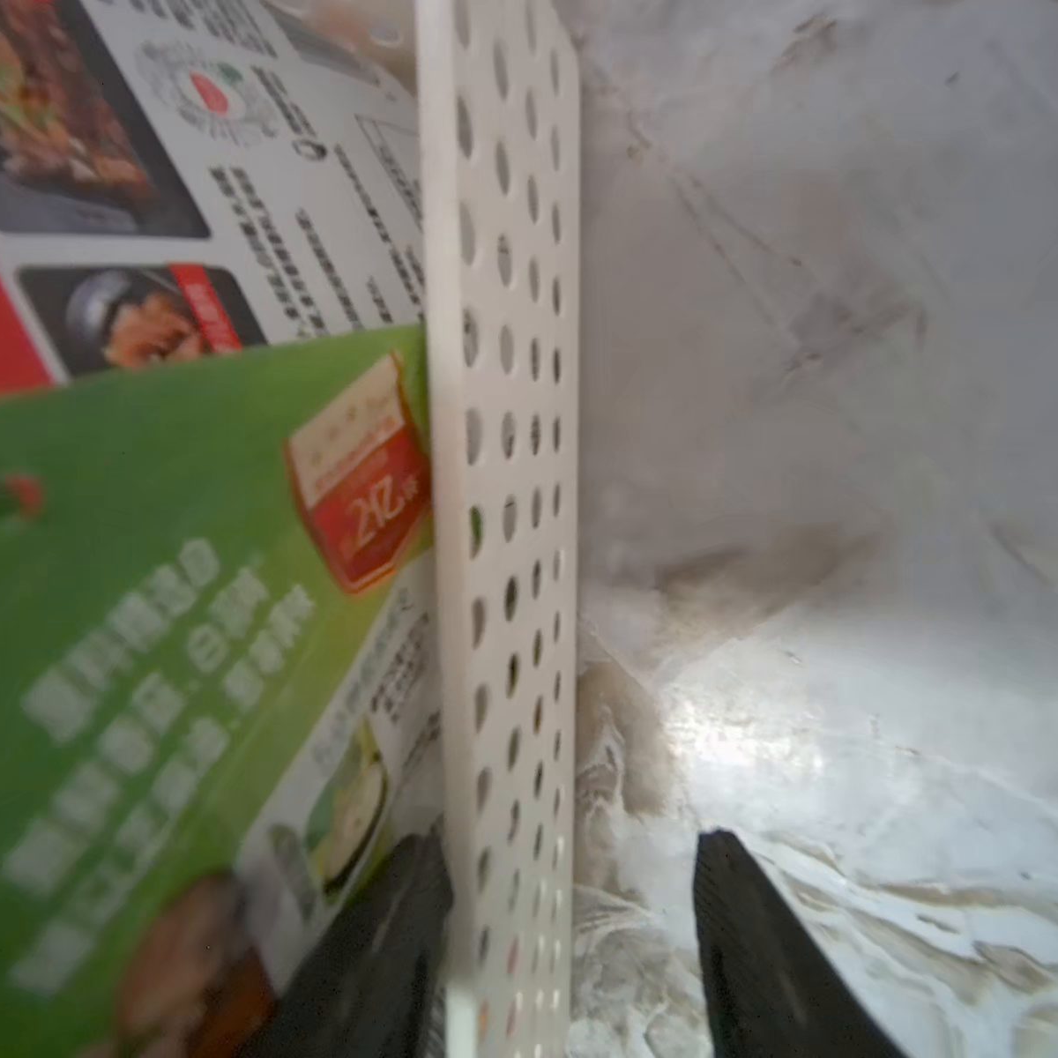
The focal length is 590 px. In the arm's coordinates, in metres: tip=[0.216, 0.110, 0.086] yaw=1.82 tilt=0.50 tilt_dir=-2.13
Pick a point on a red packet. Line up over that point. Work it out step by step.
Red packet: at (357, 453)
Spot straight below the gripper: (670, 692)
Offset right in the image ≈ -0.024 m
Offset up in the image ≈ 0.061 m
Image right, in the arm's axes = (cos(yaw), sin(yaw)) = (cos(1.82), sin(1.82)) = (-0.247, 0.969)
Image up, in the arm's axes = (-sin(yaw), cos(yaw)) = (-0.969, -0.247)
Move = offset right × image right + offset up × image up = -0.024 × (-0.247, 0.969) + 0.061 × (-0.969, -0.247) = (-0.053, -0.038) m
Goal = tip + move = (0.216, 0.110) + (-0.053, -0.038) = (0.163, 0.072) m
Length of the move = √((-0.053)² + (-0.038)²) = 0.065 m
Lined up already (within 0.02 m)? 0.065 ≥ 0.02, so no
